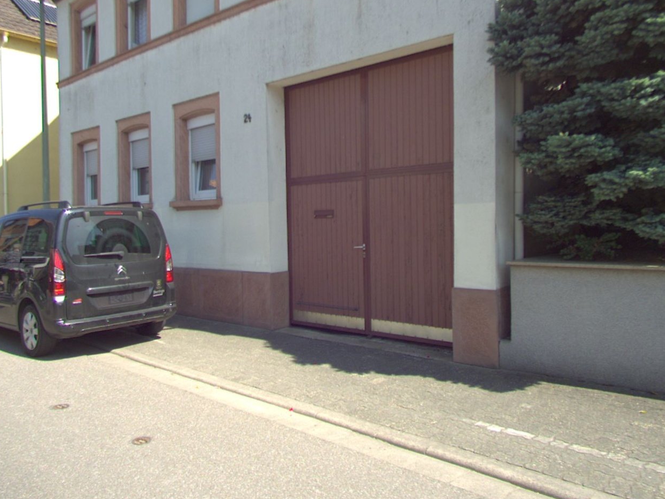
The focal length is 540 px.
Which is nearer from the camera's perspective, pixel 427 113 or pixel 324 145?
pixel 427 113

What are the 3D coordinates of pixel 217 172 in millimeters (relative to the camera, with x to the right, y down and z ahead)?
(-1782, -1159, 8132)

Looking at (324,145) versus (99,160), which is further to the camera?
(99,160)

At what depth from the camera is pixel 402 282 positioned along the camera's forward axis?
21.6 feet

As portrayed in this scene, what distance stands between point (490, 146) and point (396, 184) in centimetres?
138

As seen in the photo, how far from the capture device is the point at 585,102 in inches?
183

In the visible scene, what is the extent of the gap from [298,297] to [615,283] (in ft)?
13.4

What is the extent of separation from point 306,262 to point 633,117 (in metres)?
4.24

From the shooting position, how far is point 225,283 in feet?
26.3

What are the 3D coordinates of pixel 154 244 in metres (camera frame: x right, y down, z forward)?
(-2.34, -0.07, 6.85)

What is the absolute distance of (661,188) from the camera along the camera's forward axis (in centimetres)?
488

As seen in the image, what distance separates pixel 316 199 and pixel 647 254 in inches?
152

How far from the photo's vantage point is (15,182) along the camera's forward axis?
45.4ft

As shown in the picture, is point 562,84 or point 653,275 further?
point 562,84

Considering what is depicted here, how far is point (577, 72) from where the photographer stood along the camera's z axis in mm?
5134

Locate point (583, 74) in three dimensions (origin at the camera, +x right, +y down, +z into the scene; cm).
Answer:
(225, -154, 498)

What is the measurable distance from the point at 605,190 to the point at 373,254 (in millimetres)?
2831

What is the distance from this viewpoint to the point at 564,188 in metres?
6.70

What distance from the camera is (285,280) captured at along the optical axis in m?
7.68

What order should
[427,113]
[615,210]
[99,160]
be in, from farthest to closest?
[99,160] → [427,113] → [615,210]

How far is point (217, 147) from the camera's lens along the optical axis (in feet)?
27.5

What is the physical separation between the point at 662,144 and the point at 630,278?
1.12 metres

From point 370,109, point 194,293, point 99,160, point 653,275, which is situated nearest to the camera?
point 653,275
